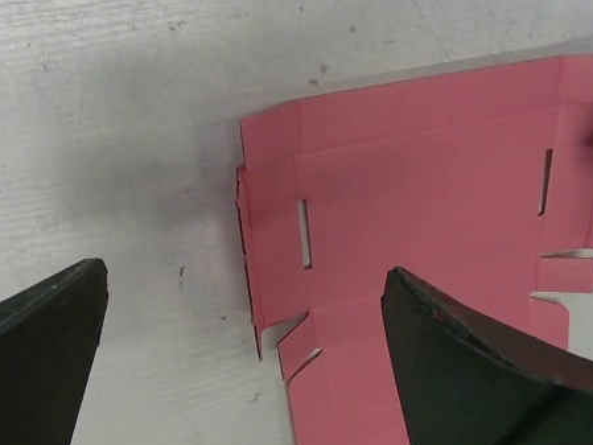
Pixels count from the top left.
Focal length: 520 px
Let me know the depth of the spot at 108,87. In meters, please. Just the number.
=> 0.192
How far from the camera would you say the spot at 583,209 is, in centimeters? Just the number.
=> 27.5
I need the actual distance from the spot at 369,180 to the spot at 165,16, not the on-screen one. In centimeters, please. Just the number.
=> 11.0
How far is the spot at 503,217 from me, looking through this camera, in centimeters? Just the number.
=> 26.3
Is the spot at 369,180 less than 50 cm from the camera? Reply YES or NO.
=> YES
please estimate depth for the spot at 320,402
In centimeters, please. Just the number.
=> 26.8
